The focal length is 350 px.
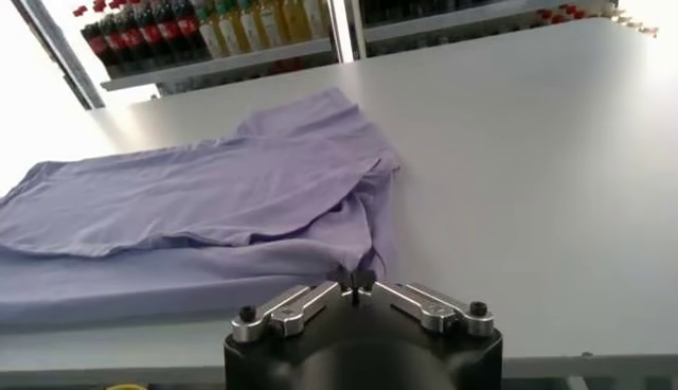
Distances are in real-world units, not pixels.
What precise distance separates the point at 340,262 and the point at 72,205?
15.62 inches

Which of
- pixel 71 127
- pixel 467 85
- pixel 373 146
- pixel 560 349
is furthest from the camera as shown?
pixel 71 127

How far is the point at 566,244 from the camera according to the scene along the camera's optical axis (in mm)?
266

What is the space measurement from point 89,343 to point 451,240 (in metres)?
0.309

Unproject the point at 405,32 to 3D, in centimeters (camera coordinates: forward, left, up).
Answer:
(109.4, -19.5, 52.2)

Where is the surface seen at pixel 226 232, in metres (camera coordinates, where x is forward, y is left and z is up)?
(0.314, 0.104, -0.030)

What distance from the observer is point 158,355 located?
0.862 feet

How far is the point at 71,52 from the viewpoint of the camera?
1.901 meters

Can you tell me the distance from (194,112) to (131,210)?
11.28 inches

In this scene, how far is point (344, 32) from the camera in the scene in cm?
101.3

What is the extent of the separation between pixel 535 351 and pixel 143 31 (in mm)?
1409

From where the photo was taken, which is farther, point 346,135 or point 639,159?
point 346,135

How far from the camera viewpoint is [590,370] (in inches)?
8.24

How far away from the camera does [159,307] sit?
29.0 centimetres

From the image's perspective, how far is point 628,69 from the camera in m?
0.447

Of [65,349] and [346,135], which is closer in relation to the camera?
[65,349]

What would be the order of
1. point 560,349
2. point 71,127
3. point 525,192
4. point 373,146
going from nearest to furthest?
point 560,349, point 525,192, point 373,146, point 71,127

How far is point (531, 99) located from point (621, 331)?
1.028 feet

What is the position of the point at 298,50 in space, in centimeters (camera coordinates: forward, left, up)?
(114.7, 14.6, 48.7)

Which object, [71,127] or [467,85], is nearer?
[467,85]

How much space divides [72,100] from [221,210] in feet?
7.800

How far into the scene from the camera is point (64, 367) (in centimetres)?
27.1

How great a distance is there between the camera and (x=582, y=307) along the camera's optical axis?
0.227 metres
